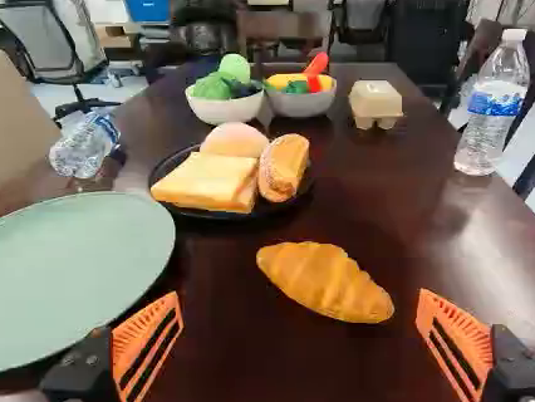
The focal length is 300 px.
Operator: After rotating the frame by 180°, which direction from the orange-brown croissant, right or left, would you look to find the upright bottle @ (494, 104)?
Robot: left
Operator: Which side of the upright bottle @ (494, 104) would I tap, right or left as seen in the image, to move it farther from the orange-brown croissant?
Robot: left
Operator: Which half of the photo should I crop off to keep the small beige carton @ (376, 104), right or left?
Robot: left
